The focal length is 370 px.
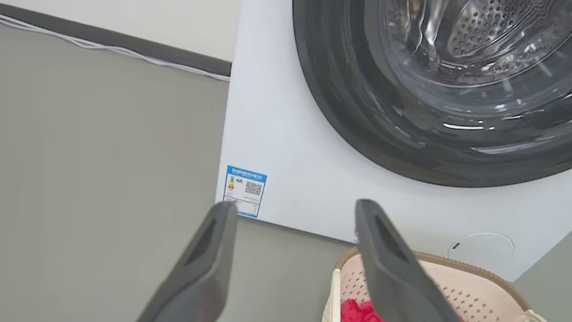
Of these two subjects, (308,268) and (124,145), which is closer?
(308,268)

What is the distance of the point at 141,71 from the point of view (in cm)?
103.1

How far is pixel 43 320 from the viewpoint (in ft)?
1.71

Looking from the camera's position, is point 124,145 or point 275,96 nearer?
point 275,96

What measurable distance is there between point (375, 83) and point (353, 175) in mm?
163

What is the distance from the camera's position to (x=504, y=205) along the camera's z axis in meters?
0.59

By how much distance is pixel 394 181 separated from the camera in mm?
590

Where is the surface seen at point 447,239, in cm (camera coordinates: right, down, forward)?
(29.1, 14.2, 65.6)

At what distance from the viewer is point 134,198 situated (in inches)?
27.71

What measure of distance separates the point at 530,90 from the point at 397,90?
18.7 cm

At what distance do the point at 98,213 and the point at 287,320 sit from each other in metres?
0.38

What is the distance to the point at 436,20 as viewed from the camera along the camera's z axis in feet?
1.56

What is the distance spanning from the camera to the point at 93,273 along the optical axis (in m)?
0.58

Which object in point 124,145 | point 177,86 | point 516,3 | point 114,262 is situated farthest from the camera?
point 177,86

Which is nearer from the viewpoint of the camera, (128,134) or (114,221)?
(114,221)

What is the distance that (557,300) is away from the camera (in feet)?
2.25

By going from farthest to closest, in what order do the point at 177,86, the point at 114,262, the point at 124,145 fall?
the point at 177,86
the point at 124,145
the point at 114,262

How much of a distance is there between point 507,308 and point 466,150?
24.0 cm

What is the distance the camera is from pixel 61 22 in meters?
1.09

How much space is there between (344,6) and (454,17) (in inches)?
6.13

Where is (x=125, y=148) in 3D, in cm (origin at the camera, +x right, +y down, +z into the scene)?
(-34.3, -2.6, 79.8)

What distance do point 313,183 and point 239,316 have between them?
23.7 cm

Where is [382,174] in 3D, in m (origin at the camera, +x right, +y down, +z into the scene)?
(0.153, 0.022, 0.585)
